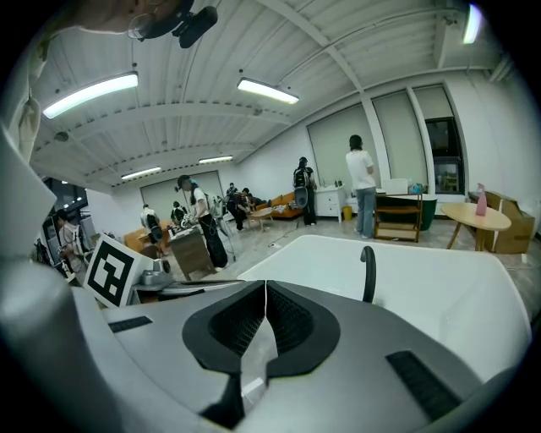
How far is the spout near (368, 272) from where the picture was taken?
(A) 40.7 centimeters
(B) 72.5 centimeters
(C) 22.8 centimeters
C
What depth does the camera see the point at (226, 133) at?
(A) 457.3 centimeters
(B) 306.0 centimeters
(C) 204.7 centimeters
B
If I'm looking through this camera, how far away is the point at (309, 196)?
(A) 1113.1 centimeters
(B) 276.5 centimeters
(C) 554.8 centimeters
B
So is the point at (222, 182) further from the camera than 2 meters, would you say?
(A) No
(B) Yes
B
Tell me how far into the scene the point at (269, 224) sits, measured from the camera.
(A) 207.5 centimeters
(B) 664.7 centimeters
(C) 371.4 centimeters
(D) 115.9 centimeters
C
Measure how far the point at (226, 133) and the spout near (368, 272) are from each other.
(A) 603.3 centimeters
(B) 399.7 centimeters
B
